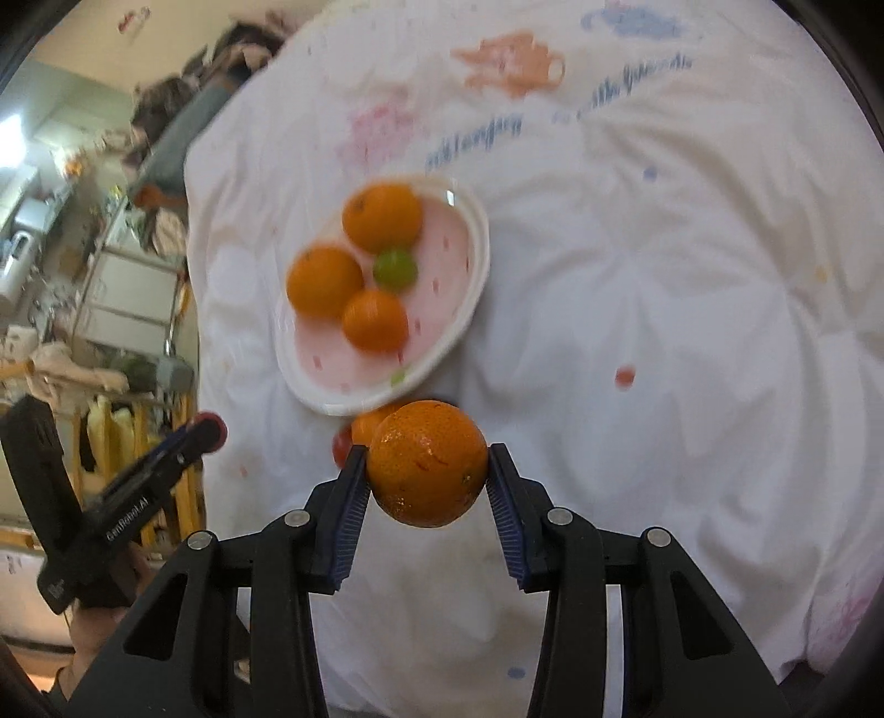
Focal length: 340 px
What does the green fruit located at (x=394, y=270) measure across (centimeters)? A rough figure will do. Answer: 3cm
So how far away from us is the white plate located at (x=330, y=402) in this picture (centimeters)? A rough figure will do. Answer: 22cm
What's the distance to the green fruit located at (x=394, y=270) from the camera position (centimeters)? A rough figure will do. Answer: 23cm
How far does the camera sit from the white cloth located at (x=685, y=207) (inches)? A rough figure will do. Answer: 6in
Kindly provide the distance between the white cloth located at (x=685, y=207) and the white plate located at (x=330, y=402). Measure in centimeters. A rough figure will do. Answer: 26cm
